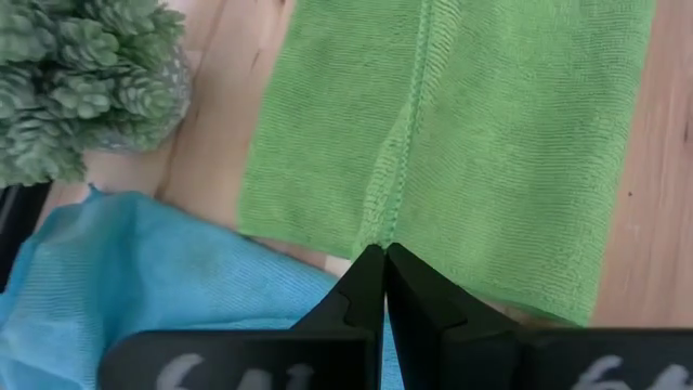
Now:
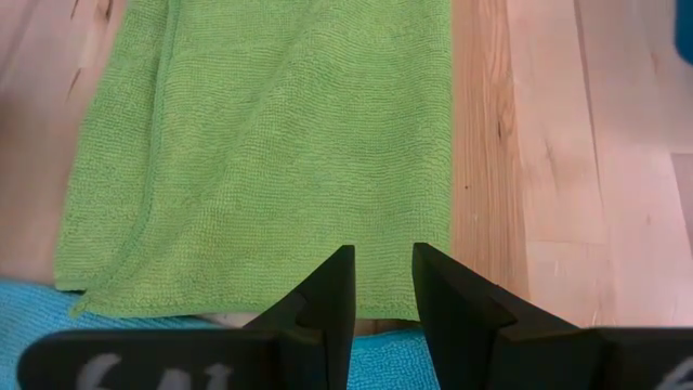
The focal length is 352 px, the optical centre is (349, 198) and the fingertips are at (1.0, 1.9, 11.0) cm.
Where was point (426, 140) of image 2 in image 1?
[602, 133]
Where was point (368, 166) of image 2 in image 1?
[526, 150]
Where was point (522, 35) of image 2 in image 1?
out of view
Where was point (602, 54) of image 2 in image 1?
out of view
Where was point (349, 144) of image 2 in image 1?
[509, 124]
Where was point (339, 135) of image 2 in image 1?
[501, 113]
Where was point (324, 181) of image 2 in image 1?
[478, 158]
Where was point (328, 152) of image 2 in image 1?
[487, 129]
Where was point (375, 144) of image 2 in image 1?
[537, 128]
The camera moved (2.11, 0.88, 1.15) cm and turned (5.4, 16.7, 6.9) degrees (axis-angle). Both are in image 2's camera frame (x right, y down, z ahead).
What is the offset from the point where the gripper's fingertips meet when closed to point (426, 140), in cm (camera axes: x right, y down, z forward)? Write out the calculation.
Same point in image 1: (602, 133)
Lens distortion: small, but the parallax is too slight for a reliable depth
Depth ≈ 19.0 cm
Right of the camera = (x - centre x) · depth / focal length = (426 - 349) · 19.0 / 352 = 4.2 cm
Down from the camera = (y - centre y) · depth / focal length = (140 - 198) · 19.0 / 352 = -3.1 cm
From the fingertips = (right, down, depth) - fingertips = (4.2, -3.1, 19.0) - (1.0, 1.9, 11.0) = (3.2, -5.0, 8.0) cm
Between the fingers? no
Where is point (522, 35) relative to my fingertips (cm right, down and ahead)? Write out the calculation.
Same point in image 1: out of view, so can't triangulate
Depth ≈ 21.8 cm
Right of the camera = (x - centre x) · depth / focal length = (522 - 349) · 21.8 / 352 = 10.7 cm
Down from the camera = (y - centre y) · depth / focal length = (35 - 198) · 21.8 / 352 = -10.1 cm
From the fingertips = (right, down, depth) - fingertips = (10.7, -10.1, 21.8) - (1.0, 1.9, 11.0) = (9.7, -12.0, 10.8) cm
Between the fingers? no
